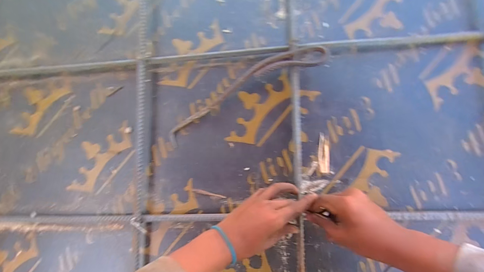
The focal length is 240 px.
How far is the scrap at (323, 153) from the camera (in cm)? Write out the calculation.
Endpoints: (323, 133), (323, 173)
Real size: about 7.5 cm
Apparent size = 173 - 133 = 40 px
Depth = focal length * real size / apparent size = 240 * 7.5 / 40 = 45.0 cm
